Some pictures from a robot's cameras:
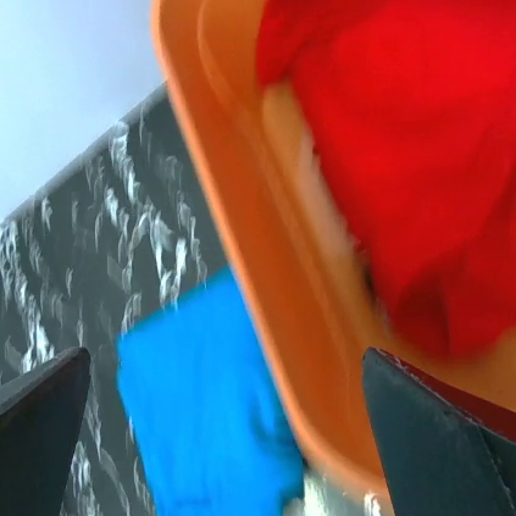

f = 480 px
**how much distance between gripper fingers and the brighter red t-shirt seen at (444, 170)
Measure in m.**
I estimate 0.238 m.

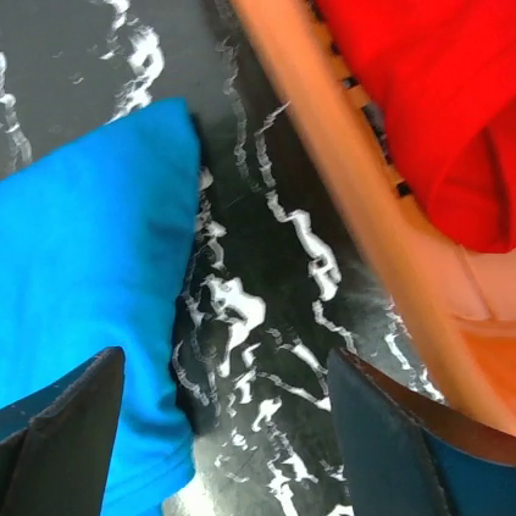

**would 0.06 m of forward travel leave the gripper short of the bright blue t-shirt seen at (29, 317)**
yes

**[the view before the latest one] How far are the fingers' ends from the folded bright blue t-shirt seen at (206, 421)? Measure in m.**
Approximately 0.271 m.

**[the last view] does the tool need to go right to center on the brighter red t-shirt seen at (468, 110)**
yes

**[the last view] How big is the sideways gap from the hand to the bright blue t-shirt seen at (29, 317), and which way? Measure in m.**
My estimate is 0.107 m to the left.

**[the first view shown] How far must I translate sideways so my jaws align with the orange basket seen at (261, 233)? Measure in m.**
About 0.022 m to the right.

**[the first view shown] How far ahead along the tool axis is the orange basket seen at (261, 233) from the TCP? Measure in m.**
0.142 m forward.

